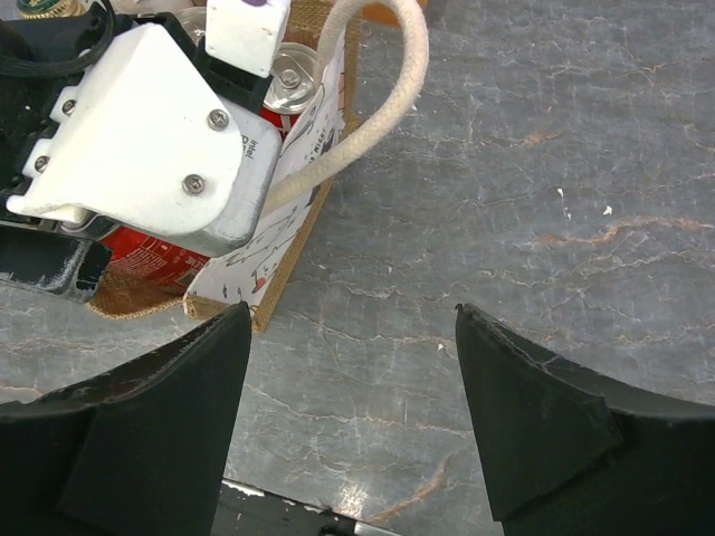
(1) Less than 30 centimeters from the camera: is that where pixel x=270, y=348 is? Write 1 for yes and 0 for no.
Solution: 0
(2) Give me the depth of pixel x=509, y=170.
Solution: 40.9 centimeters
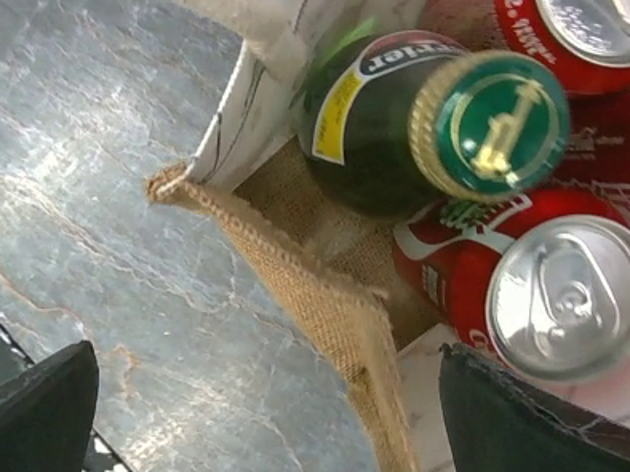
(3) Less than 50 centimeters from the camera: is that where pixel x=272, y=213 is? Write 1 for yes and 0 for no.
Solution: 1
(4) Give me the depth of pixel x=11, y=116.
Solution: 29.5 centimeters
